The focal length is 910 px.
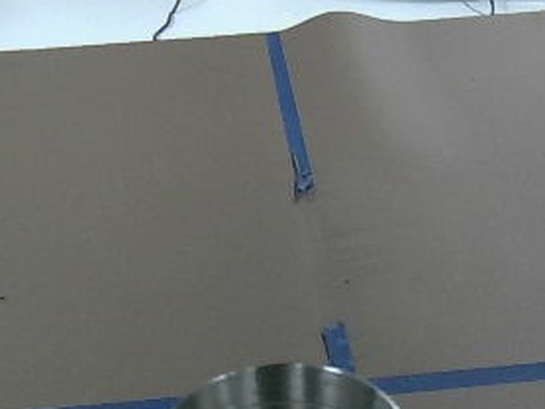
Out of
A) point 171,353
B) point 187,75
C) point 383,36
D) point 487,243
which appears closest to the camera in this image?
point 171,353

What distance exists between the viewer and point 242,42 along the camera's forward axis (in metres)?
0.673

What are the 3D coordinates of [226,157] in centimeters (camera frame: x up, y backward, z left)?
(2.6, -51.5, 2.6)

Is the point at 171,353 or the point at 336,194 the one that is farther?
the point at 336,194

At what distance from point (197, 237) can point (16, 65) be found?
279 mm

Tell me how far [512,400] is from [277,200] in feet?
0.588

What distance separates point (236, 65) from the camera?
63.3 cm

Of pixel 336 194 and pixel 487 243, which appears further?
pixel 336 194

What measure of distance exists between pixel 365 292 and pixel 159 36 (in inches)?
26.18

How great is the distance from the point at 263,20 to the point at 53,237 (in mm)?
625

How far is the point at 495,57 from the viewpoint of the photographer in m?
0.621

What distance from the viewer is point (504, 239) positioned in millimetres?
428

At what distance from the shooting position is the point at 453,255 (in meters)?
0.419

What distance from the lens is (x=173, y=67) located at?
639 millimetres

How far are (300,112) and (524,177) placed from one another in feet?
0.488

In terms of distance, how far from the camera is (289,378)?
176mm

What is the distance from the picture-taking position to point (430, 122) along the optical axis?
1.773 feet

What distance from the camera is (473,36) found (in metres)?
0.660

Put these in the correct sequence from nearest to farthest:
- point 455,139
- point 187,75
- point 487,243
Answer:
point 487,243 < point 455,139 < point 187,75

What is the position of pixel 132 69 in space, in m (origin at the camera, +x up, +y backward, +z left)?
(0.092, -0.639, 0.096)

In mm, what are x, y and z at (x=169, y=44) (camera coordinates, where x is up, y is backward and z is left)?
(116, -677, 75)

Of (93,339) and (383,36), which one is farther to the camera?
(383,36)

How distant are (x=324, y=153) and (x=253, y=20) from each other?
1.800 feet
